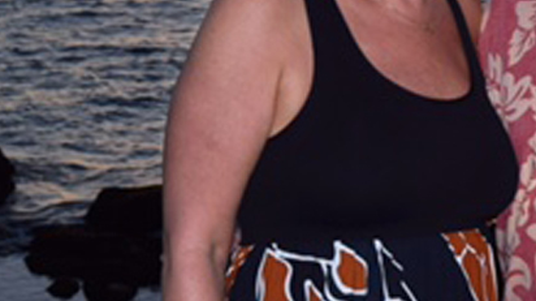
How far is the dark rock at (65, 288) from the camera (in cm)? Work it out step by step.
Endpoints: (46, 288), (80, 288)
Physical span ~ 22.6 cm
Span in pixels = 80 - 46 = 34 px
Focal length ~ 1520 px
Depth = focal length * physical span / span in pixels = 1520 * 22.6 / 34 = 1010.4 cm
